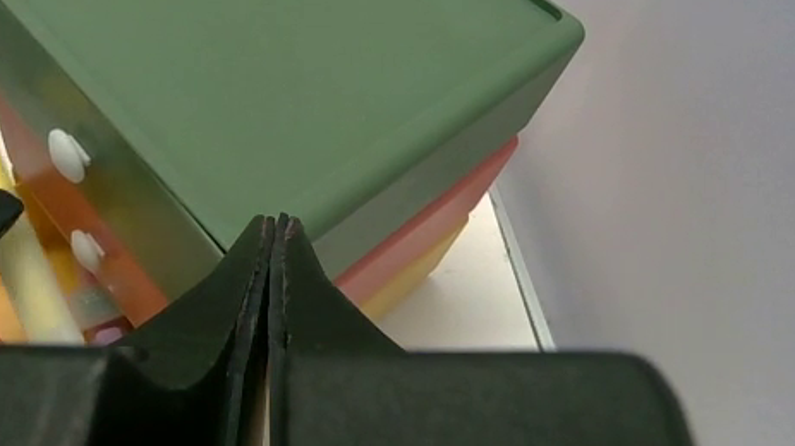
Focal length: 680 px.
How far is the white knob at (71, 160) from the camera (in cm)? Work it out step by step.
True size ≈ 2.0 cm
Opposite edges: (49, 133), (84, 176)
Size in the image = √((84 - 49)² + (176 - 133)²) = 55 px
Distance = focal length × true size / size in the image = 680 × 2.0 / 55 = 24.7 cm
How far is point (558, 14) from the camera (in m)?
0.298
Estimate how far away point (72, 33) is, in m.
0.241
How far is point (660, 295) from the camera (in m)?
0.399
